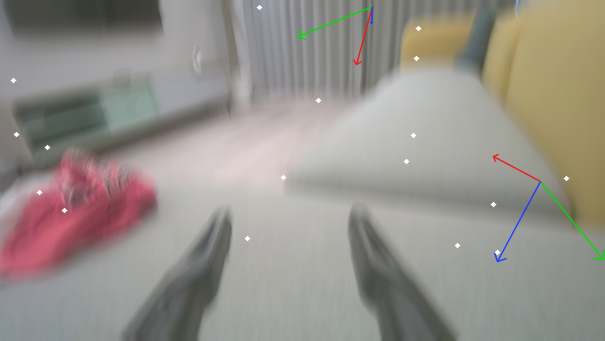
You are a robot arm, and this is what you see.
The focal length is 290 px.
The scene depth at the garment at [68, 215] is 14.2 in.
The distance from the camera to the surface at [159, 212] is 18.1 in.
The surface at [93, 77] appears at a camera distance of 89.0 in.
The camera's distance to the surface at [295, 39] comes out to 152.9 in.
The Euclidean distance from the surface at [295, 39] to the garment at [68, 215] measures 154.7 in.
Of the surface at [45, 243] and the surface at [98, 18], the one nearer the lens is the surface at [45, 243].
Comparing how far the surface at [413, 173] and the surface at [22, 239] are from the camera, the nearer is the surface at [22, 239].
